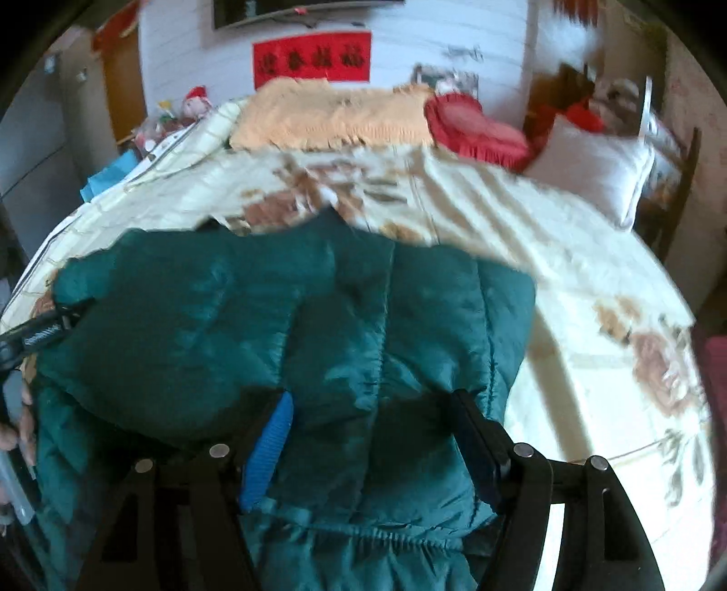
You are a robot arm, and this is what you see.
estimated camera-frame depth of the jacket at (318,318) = 13.4 centimetres
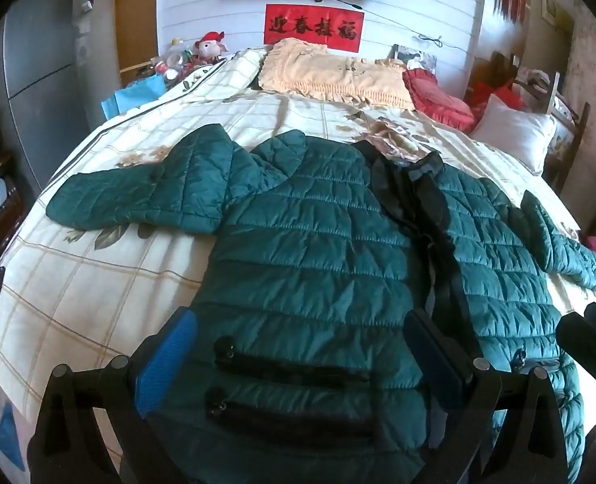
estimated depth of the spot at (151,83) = 72.1 centimetres
